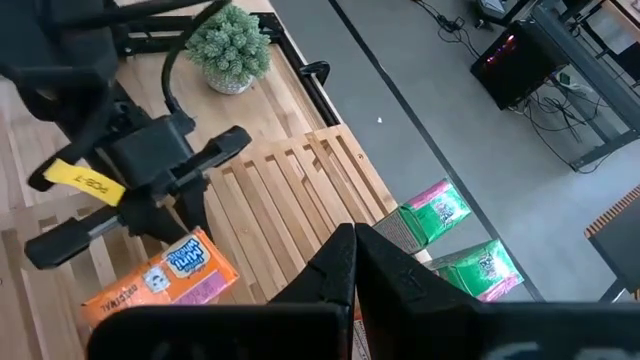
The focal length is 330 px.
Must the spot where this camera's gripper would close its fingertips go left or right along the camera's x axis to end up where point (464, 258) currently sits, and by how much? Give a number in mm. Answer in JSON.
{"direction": "right", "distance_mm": 105}

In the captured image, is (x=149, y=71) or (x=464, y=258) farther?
(x=149, y=71)

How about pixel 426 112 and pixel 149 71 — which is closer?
pixel 149 71

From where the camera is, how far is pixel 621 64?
364.8cm

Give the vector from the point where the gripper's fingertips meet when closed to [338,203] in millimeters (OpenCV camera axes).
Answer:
(4, 9, 287)

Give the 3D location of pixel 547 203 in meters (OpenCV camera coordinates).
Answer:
(1.549, 0.159, 2.249)

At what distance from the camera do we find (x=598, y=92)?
2346 millimetres

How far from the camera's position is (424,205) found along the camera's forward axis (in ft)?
0.90

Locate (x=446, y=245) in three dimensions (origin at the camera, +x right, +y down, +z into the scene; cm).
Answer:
(65.4, 35.2, 175.9)

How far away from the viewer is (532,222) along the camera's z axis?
6.880 ft

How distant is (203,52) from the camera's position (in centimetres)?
52.7

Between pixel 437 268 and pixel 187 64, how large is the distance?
0.59 metres

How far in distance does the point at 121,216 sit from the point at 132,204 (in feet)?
0.04

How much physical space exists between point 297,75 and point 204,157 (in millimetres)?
470

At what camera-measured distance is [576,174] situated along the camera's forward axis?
2550mm

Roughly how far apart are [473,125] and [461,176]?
54.1 centimetres

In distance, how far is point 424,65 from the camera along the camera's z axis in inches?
99.27

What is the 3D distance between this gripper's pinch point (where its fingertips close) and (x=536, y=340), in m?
0.07

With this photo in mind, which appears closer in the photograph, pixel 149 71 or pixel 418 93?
pixel 149 71

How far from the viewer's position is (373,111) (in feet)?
6.75

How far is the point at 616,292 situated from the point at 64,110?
2850 millimetres

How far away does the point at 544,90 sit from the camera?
2927 mm

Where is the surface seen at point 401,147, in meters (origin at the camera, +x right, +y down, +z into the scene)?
(0.462, -0.204, 1.991)

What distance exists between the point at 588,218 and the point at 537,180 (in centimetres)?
46.4

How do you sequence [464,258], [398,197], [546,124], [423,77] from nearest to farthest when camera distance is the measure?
[464,258] < [398,197] < [423,77] < [546,124]

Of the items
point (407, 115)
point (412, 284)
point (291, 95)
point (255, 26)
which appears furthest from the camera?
point (407, 115)

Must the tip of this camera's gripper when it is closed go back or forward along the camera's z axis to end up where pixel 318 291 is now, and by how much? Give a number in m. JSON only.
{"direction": "back", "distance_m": 0.048}
